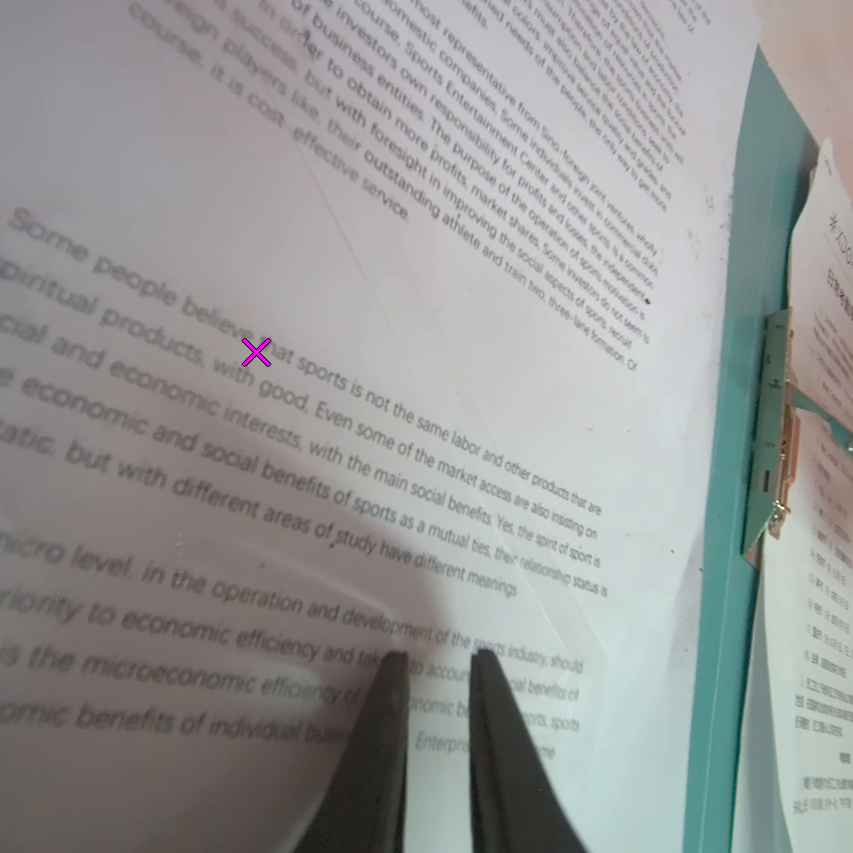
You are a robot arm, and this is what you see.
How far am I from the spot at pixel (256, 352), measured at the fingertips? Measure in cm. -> About 6.7 cm.
